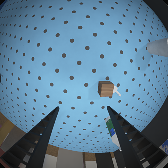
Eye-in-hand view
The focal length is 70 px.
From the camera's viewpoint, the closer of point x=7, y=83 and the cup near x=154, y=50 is the cup near x=154, y=50.
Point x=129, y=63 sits 196 mm from the camera.
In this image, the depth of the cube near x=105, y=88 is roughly 180 mm.
